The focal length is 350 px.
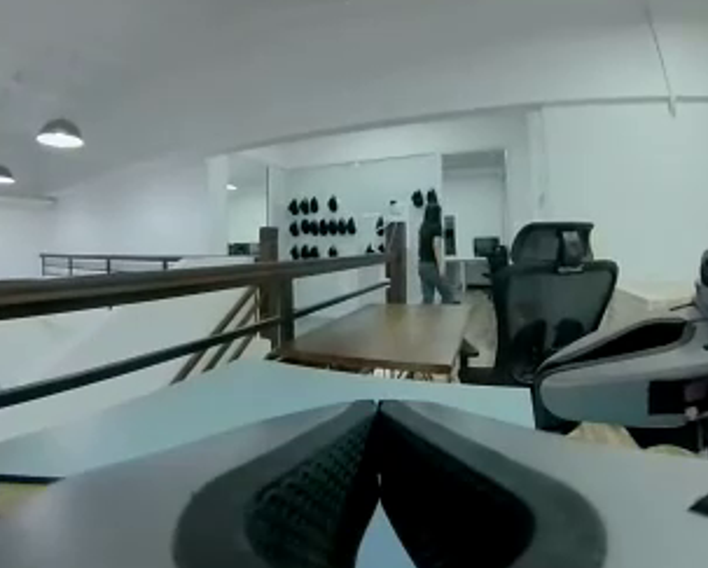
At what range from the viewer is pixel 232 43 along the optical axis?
3.089 m

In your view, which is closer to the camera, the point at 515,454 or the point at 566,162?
the point at 515,454

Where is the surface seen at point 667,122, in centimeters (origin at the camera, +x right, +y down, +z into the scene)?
(229.6, -111.2, 186.7)

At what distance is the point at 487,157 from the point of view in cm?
434.0

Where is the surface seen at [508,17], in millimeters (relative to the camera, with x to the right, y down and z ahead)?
(1210, -2073, 2152)

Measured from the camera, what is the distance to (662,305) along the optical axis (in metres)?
1.493

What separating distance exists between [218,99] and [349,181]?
2.108m

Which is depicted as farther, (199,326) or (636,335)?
(199,326)

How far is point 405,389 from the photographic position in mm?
812

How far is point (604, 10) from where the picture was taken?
1.845 metres

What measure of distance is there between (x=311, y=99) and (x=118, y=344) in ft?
8.150

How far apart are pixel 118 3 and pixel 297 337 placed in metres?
3.537

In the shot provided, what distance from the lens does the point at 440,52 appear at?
2408 mm

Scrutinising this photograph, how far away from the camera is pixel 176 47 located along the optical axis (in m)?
3.257

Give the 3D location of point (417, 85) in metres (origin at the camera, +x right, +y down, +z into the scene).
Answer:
(0.499, -1.588, 2.523)

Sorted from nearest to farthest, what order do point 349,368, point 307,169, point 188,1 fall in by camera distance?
point 349,368, point 188,1, point 307,169

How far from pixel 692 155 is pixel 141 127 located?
550.2 cm

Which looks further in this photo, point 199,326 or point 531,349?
point 199,326

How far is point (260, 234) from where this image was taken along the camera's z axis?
337.9cm

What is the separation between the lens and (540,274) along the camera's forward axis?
1.149 m

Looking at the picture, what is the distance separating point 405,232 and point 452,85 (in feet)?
4.162

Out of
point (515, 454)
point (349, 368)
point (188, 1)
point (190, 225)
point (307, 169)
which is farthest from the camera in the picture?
point (307, 169)

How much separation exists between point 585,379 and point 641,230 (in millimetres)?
2768
